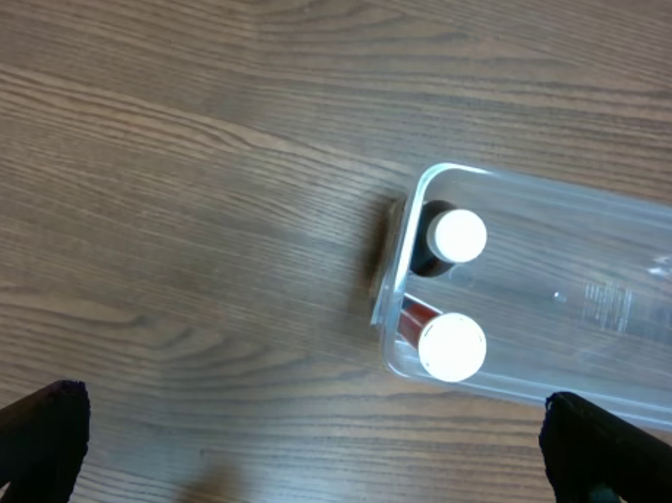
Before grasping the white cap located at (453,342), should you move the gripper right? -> yes
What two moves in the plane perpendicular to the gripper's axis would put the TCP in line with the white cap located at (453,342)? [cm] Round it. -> right: 7 cm, then down: 8 cm
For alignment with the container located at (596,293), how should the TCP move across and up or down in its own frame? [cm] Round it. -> right: 23 cm, then down: 14 cm
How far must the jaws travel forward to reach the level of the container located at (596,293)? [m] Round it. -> 0.26 m
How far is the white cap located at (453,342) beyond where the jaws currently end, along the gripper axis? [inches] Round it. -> 5 in
